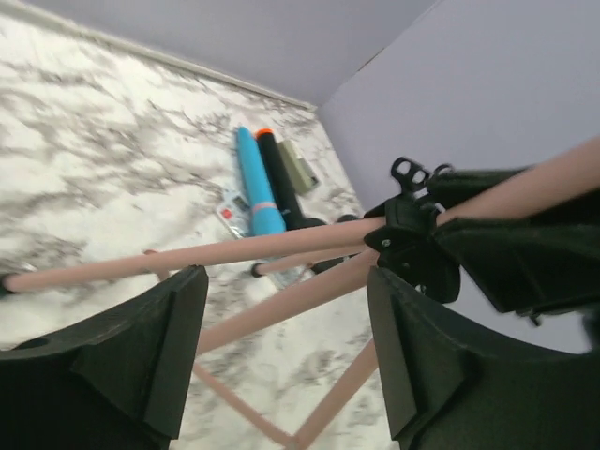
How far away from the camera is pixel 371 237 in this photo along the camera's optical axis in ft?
0.589

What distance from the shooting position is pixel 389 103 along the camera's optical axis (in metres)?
0.815

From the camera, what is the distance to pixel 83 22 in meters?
0.491

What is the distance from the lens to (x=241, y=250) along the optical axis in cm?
20.8

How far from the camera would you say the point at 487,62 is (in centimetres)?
68.9

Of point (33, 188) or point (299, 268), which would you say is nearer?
point (33, 188)

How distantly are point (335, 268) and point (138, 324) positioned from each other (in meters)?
0.154

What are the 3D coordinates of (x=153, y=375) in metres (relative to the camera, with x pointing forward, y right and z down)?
(0.095, -0.039, 0.038)

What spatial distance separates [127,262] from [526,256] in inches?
9.07

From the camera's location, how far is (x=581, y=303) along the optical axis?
18.7 cm

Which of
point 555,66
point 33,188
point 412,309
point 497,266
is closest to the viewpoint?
point 412,309

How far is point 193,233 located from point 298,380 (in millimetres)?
230

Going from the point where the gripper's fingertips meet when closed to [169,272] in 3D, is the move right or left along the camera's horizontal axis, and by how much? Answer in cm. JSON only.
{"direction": "left", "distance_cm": 7.7}

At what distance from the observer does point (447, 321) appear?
0.291 feet

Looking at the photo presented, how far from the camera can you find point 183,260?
0.222 metres

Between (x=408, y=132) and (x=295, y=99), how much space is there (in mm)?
266

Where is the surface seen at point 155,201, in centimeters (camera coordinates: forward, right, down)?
(44.0, -17.8, -3.4)

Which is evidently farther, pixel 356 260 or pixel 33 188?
pixel 33 188

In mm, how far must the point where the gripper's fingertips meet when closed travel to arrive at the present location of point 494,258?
99

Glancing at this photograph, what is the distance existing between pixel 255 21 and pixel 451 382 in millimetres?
669

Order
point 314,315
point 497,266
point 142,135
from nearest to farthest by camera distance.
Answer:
point 497,266 → point 142,135 → point 314,315

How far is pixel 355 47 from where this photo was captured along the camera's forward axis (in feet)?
2.545

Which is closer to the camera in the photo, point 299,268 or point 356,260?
point 356,260

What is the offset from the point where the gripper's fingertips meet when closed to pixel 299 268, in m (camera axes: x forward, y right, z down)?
(0.424, 0.001, 0.042)

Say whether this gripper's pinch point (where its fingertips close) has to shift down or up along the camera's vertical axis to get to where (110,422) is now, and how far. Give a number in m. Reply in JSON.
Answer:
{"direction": "down", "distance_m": 0.020}

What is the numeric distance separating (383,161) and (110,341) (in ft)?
2.650

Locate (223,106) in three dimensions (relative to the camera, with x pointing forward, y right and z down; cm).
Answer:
(63.1, -13.7, -21.2)
